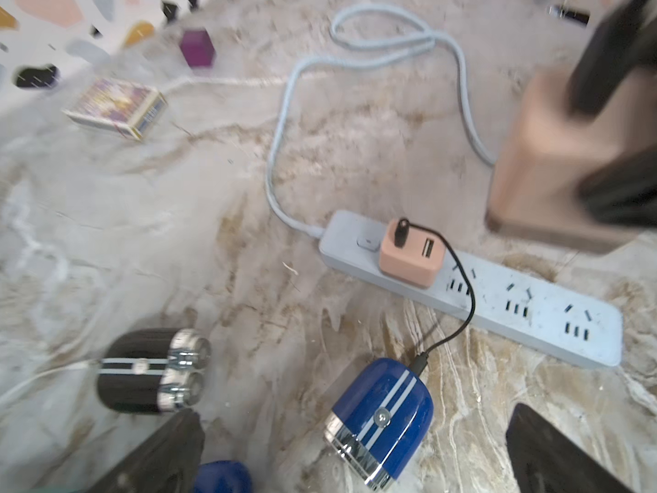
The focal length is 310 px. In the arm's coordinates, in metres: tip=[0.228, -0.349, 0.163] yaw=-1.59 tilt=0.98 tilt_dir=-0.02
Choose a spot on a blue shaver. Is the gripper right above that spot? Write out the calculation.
Blue shaver: at (379, 420)
Where the gripper would land: (354, 427)
Error right in the image ≈ 0.015 m
Error up in the image ≈ 0.003 m
Image right, in the arm's axes = (cos(yaw), sin(yaw)) = (cos(-1.59), sin(-1.59)) = (-0.019, -1.000)
Image up, in the arm's axes = (-sin(yaw), cos(yaw)) = (1.000, -0.019)
Move = error right × image right + error up × image up = 0.015 × (-0.019, -1.000) + 0.003 × (1.000, -0.019) = (0.003, -0.015) m
New position = tip + move = (0.228, -0.349) + (0.003, -0.015) = (0.231, -0.364) m
Length of the move = √(0.003² + (-0.015)²) = 0.015 m
Lined up (within 0.02 m)? 0.015 < 0.02, so yes
